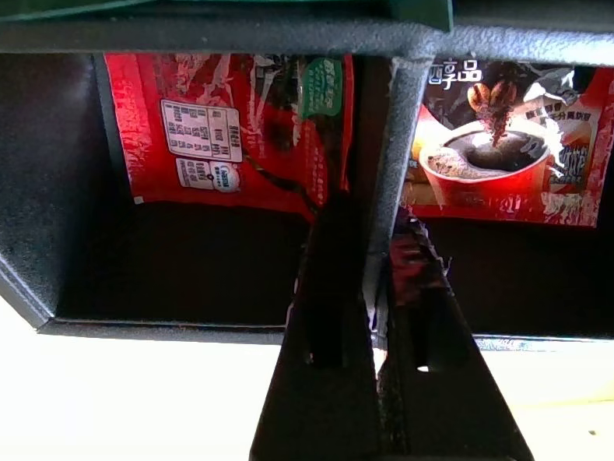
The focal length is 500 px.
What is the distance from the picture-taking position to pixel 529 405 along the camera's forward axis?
364 millimetres

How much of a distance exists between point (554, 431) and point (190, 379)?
0.262 m

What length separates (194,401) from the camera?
1.160ft

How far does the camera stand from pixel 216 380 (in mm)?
348

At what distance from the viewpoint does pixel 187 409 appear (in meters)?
0.356

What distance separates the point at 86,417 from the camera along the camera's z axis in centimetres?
36.3

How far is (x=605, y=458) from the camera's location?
329mm

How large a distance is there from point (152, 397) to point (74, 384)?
57 mm

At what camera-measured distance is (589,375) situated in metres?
0.353

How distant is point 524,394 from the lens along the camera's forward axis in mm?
363

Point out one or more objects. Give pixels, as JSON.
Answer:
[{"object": "divider wall", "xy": [399, 121]}]

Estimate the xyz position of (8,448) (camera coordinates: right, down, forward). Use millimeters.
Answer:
(-222, 163, 368)

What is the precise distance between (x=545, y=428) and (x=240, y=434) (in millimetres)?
220

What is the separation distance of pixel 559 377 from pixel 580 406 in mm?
32

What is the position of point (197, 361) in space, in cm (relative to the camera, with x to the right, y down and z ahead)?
(-7.5, 9.0, 34.3)
